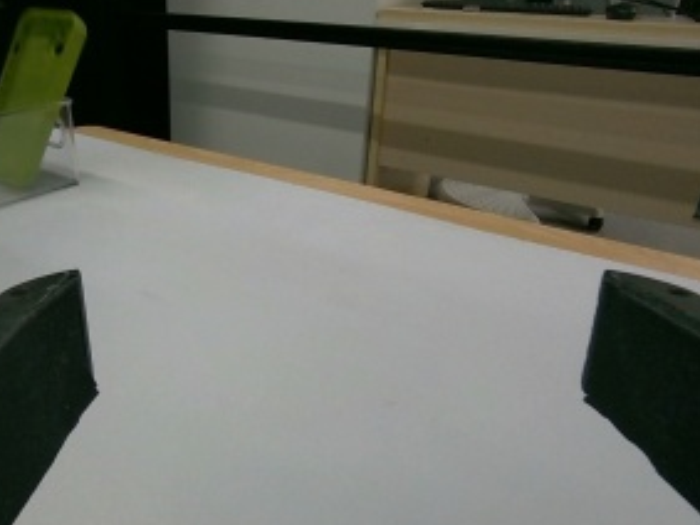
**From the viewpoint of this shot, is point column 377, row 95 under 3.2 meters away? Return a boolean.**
true

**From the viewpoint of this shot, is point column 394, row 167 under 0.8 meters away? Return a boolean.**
false

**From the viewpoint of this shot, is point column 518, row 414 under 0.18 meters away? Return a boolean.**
false

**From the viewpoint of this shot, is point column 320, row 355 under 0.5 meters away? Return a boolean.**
true

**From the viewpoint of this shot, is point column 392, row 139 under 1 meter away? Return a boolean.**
false

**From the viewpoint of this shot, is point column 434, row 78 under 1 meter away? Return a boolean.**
false

